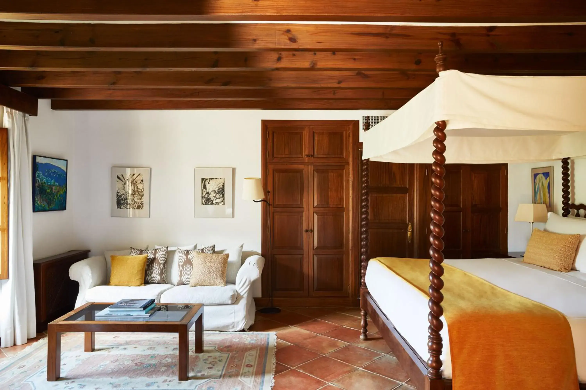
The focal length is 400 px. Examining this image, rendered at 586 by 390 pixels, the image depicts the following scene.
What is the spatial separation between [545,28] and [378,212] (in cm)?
297

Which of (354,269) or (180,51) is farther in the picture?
(354,269)

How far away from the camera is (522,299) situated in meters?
2.65

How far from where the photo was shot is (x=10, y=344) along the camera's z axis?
13.1ft

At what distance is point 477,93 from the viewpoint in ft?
7.00

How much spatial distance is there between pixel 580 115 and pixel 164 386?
133 inches

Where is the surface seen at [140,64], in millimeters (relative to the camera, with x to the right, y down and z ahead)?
(-1305, -1117, 3465)

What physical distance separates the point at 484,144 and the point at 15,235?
4.72 m

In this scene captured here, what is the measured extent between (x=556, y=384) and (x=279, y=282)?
364 cm

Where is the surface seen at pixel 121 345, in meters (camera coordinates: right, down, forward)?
(-1.71, 1.50, 4.04)

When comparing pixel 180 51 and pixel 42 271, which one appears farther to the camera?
pixel 42 271

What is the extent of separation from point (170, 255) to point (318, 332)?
208cm

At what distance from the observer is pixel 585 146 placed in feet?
12.3

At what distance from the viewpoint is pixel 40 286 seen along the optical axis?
4.37 meters

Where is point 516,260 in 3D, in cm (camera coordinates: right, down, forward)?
(237, 69, 430)

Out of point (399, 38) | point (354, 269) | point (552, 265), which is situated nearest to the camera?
point (399, 38)

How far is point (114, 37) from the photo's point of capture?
2936 millimetres

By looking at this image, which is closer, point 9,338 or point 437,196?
point 437,196

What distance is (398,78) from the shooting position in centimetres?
414

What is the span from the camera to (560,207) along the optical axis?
4.71 meters

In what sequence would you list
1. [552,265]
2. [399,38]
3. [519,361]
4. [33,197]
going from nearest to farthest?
[519,361]
[399,38]
[552,265]
[33,197]

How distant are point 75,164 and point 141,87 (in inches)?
80.2

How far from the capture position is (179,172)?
17.9 ft
